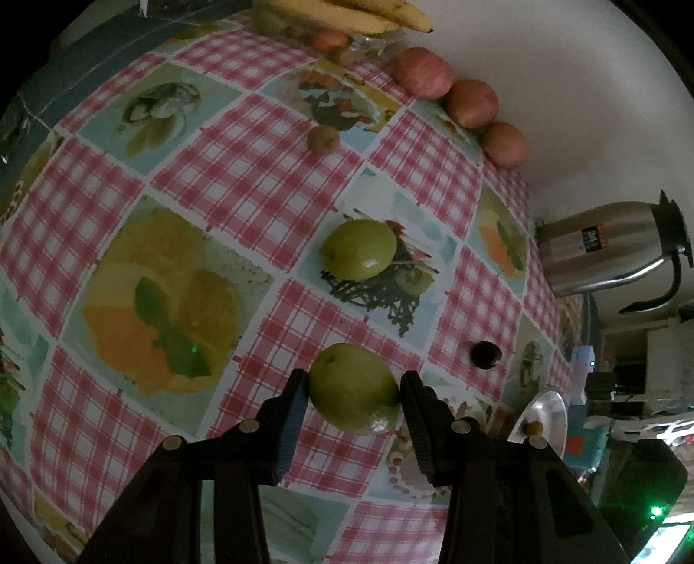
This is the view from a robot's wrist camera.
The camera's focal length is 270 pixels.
The spot at pixel 503,280 lies at a distance from the green round fruit located at 351,391 of about ten inches.
The spot at pixel 363,106 has a depth from the camera of eight inches.
Of the two, the green round fruit located at 351,391 and the spot at pixel 256,310, the farther is the spot at pixel 256,310.
By my estimate, the spot at pixel 503,280 is eleven inches from the camera.
